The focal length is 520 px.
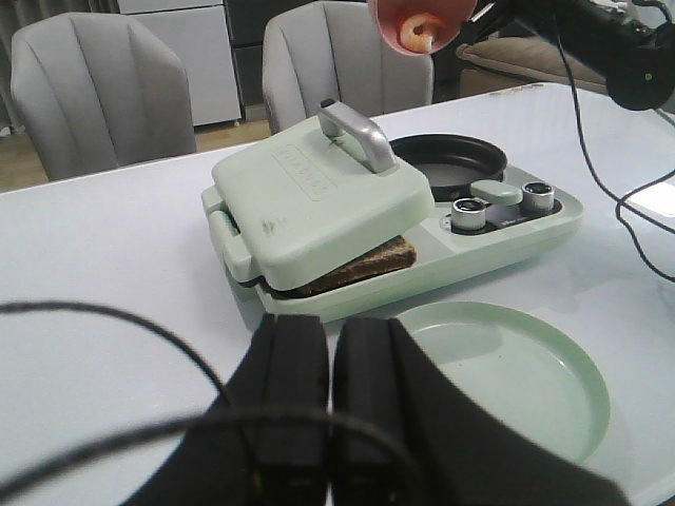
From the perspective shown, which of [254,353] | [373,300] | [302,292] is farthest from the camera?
[373,300]

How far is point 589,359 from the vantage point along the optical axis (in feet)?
1.317

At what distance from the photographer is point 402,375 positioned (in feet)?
0.299

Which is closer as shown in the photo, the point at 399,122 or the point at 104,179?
the point at 104,179

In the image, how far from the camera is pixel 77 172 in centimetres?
155.4

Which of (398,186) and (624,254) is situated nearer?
(398,186)

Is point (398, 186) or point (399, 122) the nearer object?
point (398, 186)

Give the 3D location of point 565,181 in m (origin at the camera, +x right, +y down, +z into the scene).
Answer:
(0.313, -0.066, 0.717)

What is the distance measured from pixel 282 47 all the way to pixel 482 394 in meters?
1.150

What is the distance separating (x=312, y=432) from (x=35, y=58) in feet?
5.510

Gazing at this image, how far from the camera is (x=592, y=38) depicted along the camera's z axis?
18.57 inches

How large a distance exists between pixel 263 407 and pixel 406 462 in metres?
0.022

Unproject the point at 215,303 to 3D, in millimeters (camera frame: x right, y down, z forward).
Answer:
(-126, 76, 533)

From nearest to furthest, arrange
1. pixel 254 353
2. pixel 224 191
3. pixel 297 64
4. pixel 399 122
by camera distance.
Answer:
pixel 254 353 → pixel 224 191 → pixel 399 122 → pixel 297 64

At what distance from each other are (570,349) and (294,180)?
0.930 feet

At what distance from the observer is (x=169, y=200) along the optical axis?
75.0cm

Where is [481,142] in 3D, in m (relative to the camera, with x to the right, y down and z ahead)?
(0.182, -0.111, 0.661)

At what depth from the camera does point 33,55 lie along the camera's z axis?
144.4cm

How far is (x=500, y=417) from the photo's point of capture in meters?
0.379

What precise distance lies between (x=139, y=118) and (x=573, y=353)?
1546mm

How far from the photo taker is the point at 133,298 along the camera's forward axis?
550mm

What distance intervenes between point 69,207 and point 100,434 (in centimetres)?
44.8

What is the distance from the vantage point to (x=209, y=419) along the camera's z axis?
7.2cm
